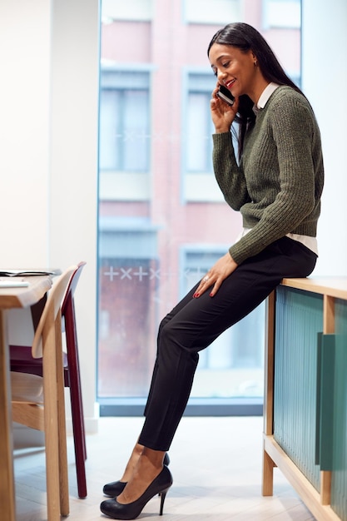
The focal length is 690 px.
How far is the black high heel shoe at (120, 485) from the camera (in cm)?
227.7
